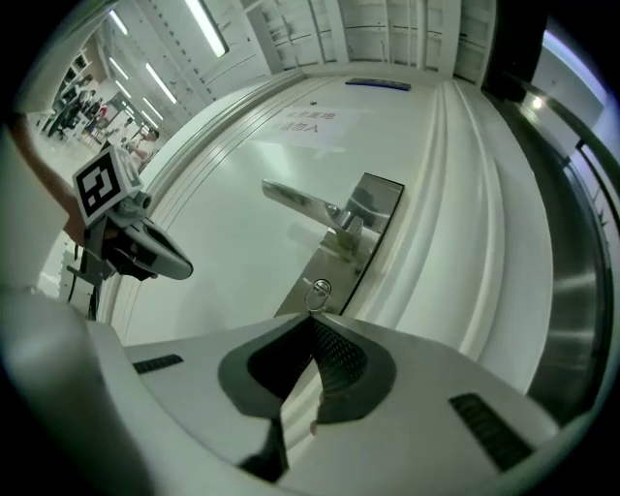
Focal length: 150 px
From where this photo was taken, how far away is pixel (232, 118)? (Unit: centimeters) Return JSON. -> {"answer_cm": 52.3}
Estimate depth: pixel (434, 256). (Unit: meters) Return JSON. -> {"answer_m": 0.128}
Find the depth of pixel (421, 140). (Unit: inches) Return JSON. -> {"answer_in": 9.4}
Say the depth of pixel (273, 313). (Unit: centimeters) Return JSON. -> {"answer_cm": 18.0}
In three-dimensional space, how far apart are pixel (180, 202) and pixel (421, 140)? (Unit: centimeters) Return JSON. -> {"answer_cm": 66.9}
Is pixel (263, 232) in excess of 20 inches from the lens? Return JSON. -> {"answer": false}
